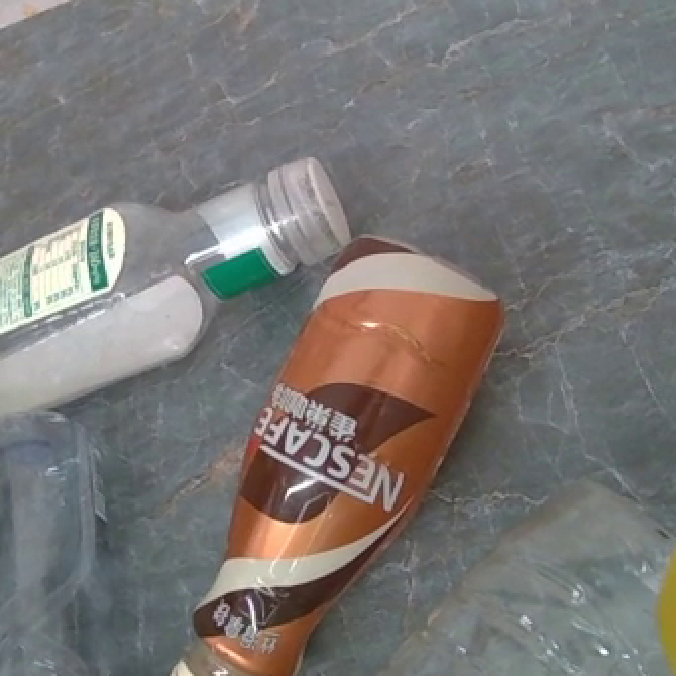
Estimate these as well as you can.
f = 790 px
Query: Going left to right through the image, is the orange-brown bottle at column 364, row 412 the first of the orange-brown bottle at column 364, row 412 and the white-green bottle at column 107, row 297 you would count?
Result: No
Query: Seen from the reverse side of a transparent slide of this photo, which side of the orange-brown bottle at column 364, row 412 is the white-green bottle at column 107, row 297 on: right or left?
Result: Right
